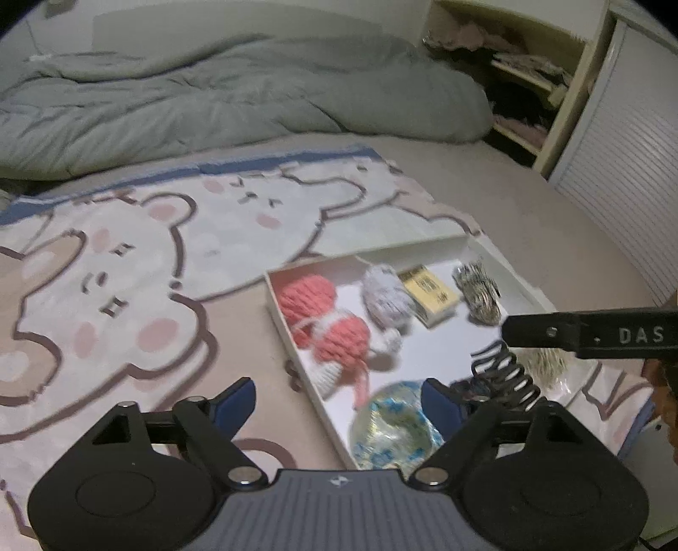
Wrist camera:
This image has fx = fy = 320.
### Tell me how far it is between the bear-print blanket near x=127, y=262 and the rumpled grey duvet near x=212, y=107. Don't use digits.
forty-eight centimetres

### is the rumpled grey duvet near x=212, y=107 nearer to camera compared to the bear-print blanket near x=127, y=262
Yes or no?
no

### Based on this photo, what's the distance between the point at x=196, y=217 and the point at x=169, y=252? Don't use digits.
eight centimetres

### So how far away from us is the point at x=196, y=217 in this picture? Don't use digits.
forty-two centimetres

